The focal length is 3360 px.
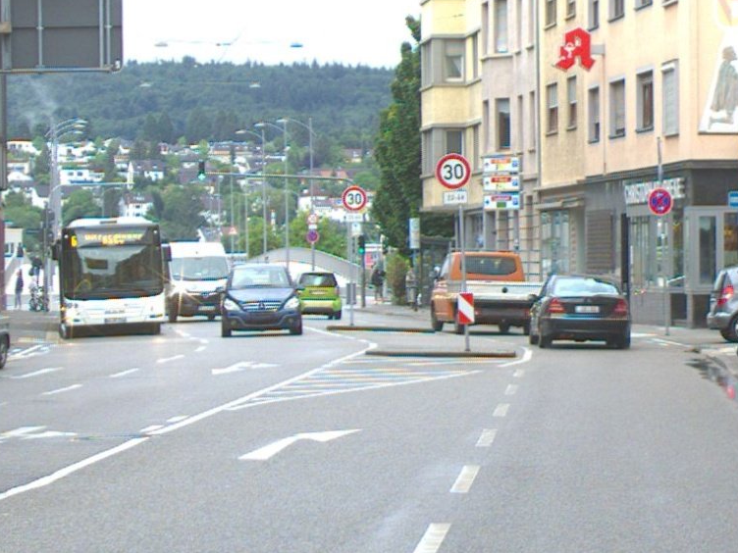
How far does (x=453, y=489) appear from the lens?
922 inches

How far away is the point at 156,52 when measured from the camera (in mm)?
56791

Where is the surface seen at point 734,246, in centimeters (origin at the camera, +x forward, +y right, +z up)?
(7692, 834, 68)

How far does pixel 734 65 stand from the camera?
76878 mm

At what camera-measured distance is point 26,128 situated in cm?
7409

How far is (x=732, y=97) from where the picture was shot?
76883 millimetres

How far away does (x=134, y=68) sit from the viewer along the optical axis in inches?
2232

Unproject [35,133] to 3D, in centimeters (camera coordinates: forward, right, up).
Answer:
(7778, -771, 329)

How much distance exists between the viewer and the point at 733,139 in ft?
252

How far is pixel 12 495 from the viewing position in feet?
75.5

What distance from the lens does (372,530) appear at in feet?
65.6
